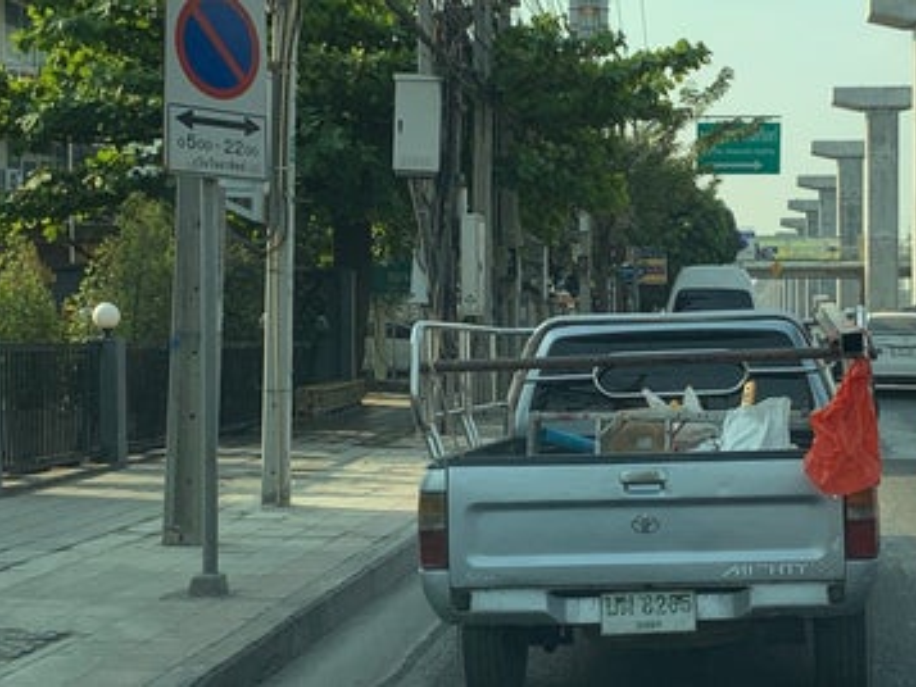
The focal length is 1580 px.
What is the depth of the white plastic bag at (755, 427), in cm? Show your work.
Opposite edges: (721, 425), (790, 425)
Actual span ≈ 31.7 cm
Span in the image = 790 - 721 = 69 px
Distance from the camera = focal length * actual span / span in the image = 1580 * 31.7 / 69 = 725.9 cm
